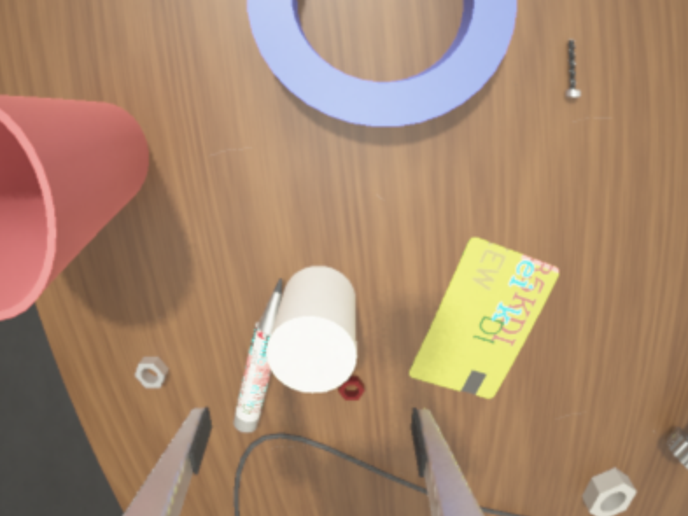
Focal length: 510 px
Q1. Say the depth of the cylinder located at (x=314, y=331).
A: 98 mm B: 141 mm C: 67 mm D: 205 mm
A1. D: 205 mm

Q2. Where along the depth axis is the card located at (x=484, y=319), counting from the camera?
A: 263 mm B: 542 mm C: 128 mm
A2. A: 263 mm

Q3. Let me know the depth of the marker located at (x=258, y=368).
A: 63 mm B: 129 mm C: 261 mm D: 31 mm
A3. C: 261 mm

Q4. What is the depth value of the nut located at (x=351, y=394)?
A: 73 mm B: 277 mm C: 178 mm D: 114 mm
A4. B: 277 mm

Q5. How far from the camera would you say the bolt located at (x=573, y=72) is?
A: 213 mm B: 47 mm C: 100 mm D: 22 mm
A5. A: 213 mm

Q6. Tell me how far into the scene the surface at (x=273, y=313) sits, measured from the camera.
A: 253 mm B: 178 mm
A6. A: 253 mm

Q7. quick check: the surface at (x=312, y=380) or the surface at (x=456, y=399) closer to cam?
A: the surface at (x=456, y=399) B: the surface at (x=312, y=380)
A7. B: the surface at (x=312, y=380)

